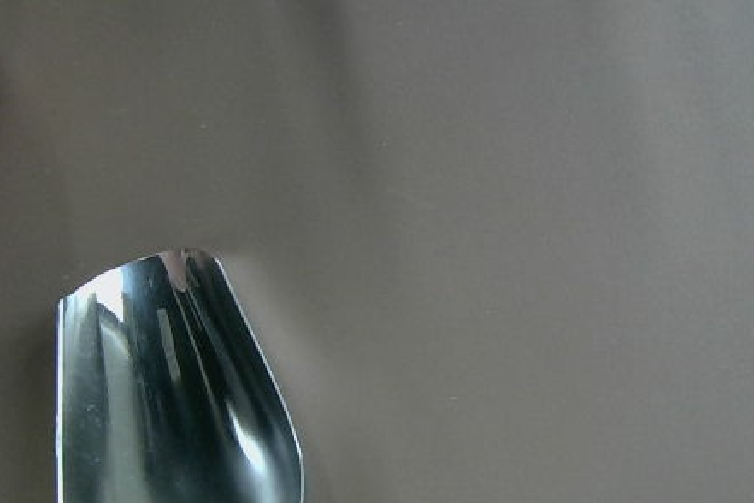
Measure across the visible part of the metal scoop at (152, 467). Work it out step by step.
Real span ~ 9.9 cm
Edges: (57, 467), (301, 467)
Span in pixels = 301 - 57 = 244 px
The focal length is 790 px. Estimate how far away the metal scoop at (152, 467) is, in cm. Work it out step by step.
Distance = focal length * real span / span in pixels = 790 * 9.9 / 244 = 32.1 cm
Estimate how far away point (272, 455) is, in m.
0.313
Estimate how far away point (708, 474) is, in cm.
34.2
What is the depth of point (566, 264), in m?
0.344
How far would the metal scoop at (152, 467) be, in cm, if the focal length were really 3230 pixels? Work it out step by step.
Distance = focal length * real span / span in pixels = 3230 * 9.9 / 244 = 131.1 cm
